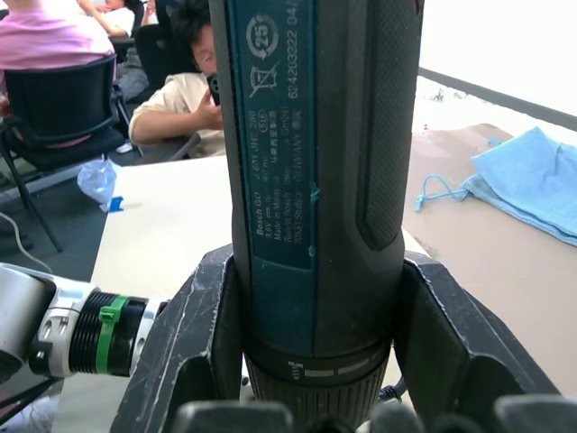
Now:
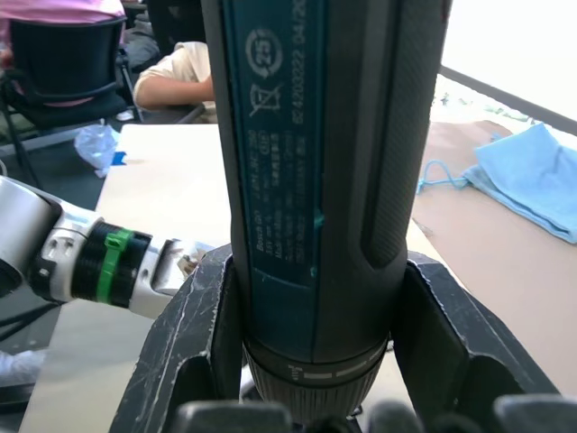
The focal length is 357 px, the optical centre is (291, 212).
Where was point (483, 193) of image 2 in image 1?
[485, 203]
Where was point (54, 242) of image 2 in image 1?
[49, 322]
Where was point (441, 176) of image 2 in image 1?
[440, 189]
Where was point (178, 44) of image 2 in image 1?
[168, 77]
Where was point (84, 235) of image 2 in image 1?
[78, 311]
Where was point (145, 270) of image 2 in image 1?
[141, 338]
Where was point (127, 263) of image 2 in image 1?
[123, 334]
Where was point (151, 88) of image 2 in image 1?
[145, 124]
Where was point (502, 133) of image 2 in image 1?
[500, 137]
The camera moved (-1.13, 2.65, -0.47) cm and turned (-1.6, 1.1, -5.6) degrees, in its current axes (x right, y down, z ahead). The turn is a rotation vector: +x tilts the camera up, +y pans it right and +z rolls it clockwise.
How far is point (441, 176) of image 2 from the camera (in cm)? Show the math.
Same point in image 1: (440, 189)
Lens distortion: small
Corrected for the turn = (440, 189) rotated by (1.6, -1.1, 5.6) degrees = (434, 193)
Disparity in y = 193 - 176 = 17 px
Pixels from centre = 193 - 212 = -19 px
Depth = (focal length · move down - pixels from centre · move ahead) / disparity = (357 · 2.65 - (-19) · (-0.47)) / 17 = (946.05 - 8.93) / 17 = 937.12 / 17 = 55.1 cm
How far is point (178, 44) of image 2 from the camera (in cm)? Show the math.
Same point in image 1: (168, 77)
Lens distortion: small
Corrected for the turn = (168, 77) rotated by (1.6, -1.1, 5.6) degrees = (173, 53)
Disparity in y = 53 - 44 = 9 px, too small to triangulate
Depth by eye ≈ 104.4 cm
